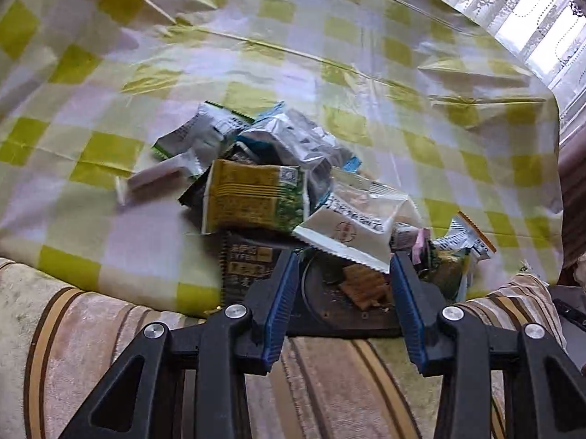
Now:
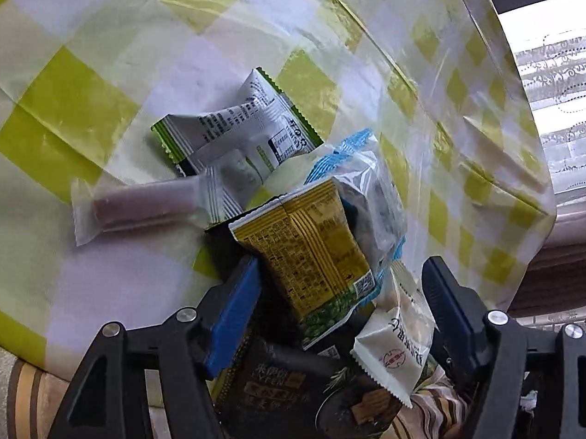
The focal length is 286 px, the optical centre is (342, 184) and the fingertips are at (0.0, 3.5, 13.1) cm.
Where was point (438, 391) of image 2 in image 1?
[496, 294]
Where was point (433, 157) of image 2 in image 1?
[396, 107]
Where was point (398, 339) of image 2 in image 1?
[336, 213]
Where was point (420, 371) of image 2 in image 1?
[384, 237]
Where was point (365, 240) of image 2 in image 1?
[291, 161]
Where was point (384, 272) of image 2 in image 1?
[328, 181]
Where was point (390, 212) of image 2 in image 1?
[310, 140]
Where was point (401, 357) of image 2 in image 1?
[350, 228]
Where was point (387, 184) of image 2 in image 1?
[301, 125]
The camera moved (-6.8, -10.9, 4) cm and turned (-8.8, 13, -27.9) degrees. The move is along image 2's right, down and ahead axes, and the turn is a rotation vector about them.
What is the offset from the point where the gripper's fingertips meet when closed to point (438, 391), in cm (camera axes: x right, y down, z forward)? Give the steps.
In image 1: (496, 294)
Lens distortion: too large to triangulate
Depth ≈ 23.6 cm
Right of the camera ≈ 10.4 cm
Down from the camera ≈ 22.4 cm
Offset = (right, down, depth) − fingertips = (10.4, 22.4, 23.6) − (0.0, 3.5, 13.1) = (10.4, 18.9, 10.5) cm
If I closed now, would that point be between the fingertips? no
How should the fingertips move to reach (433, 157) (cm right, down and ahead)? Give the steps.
In image 1: (396, 107)
Lens distortion: small
With the camera's turn undone = (396, 107) rotated by (8.8, -13, 27.9) degrees = (375, 82)
Disparity in y = 82 − 157 = -75 px
Pixels from centre = 82 − 184 = -102 px
Depth = (focal length × move down − pixels from centre × move ahead) ÷ disparity = (286 × (-10.9) − (-102) × 4) ÷ (-75) = (-3117.4 − (-408)) ÷ (-75) = -2709.4 ÷ (-75) = 36.1 cm
Right of the camera ≈ 12.0 cm
Down from the camera ≈ -3.6 cm
Offset = (right, down, depth) − fingertips = (12.0, -3.6, 36.1) − (0.0, 3.5, 13.1) = (12.0, -7.1, 23.0) cm
If I closed now, would that point be between the fingertips? no
